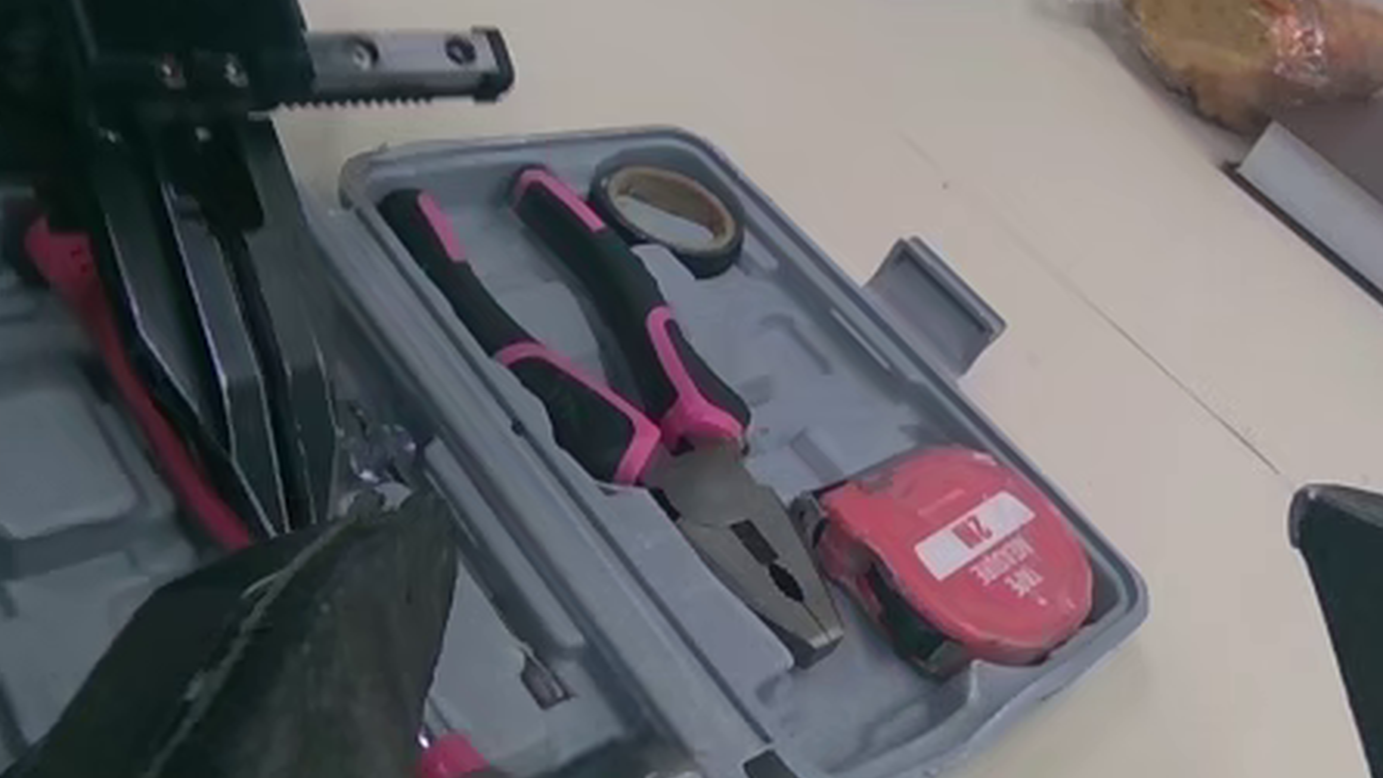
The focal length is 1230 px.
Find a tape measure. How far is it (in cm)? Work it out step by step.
Position in the image: (950, 547)
Opposite edges: (877, 469), (1047, 654)
Span in the image = sqrt((1047 - 877)^2 + (654 - 469)^2) = 251 px
Real span: about 5.6 cm
Depth = focal length * real span / span in the image = 1230 * 5.6 / 251 = 27.4 cm
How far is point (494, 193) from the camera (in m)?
0.32
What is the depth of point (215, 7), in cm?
20.5
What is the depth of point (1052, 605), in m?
0.27
